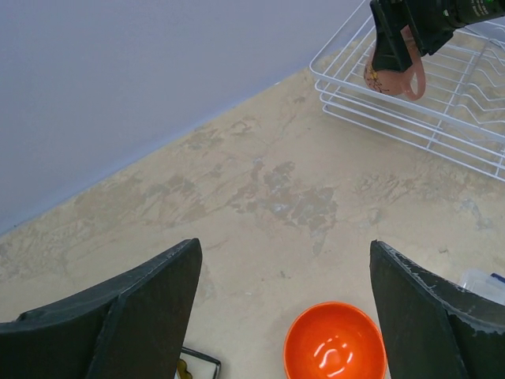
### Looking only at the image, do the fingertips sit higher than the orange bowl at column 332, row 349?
Yes

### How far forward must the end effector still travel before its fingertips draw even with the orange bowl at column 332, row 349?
About 0.047 m

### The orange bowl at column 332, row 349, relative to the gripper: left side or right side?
Right

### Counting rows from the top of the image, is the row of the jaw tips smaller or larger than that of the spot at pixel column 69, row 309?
Smaller

